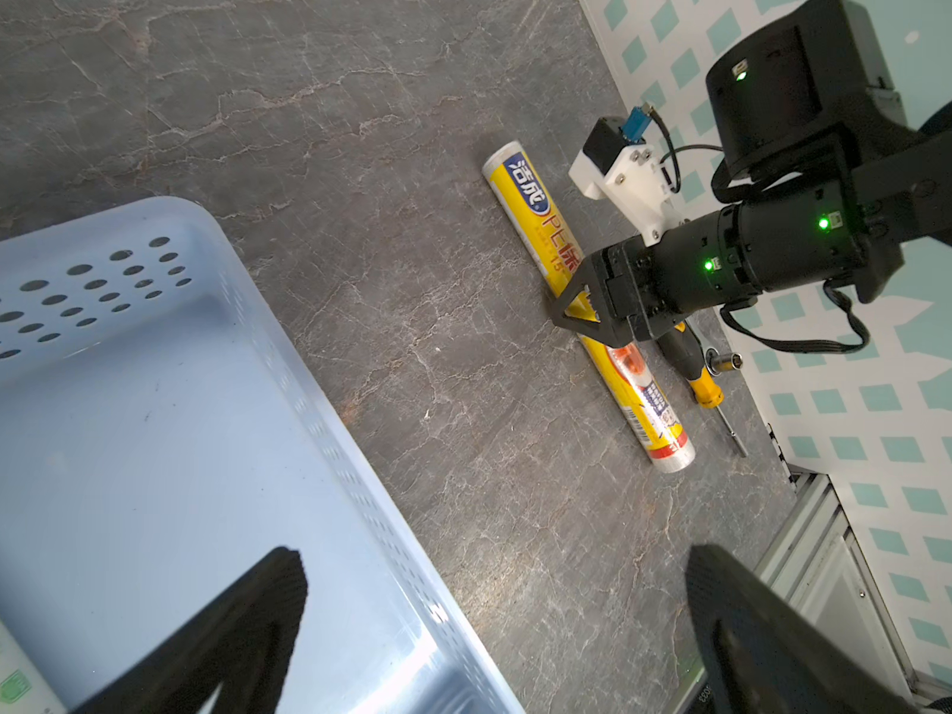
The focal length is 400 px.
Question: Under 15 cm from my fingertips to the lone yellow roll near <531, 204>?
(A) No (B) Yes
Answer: (A) No

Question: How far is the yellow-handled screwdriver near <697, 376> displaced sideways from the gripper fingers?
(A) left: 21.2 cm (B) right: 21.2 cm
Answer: (B) right: 21.2 cm

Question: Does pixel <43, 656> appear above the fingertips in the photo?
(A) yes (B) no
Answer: (B) no

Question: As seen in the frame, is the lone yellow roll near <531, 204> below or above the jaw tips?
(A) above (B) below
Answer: (A) above

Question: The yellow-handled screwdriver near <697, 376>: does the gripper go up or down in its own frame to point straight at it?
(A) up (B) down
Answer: (B) down

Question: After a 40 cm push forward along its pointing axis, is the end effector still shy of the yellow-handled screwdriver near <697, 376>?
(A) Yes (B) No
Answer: (B) No

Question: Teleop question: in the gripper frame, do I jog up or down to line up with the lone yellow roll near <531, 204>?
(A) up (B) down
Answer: (A) up

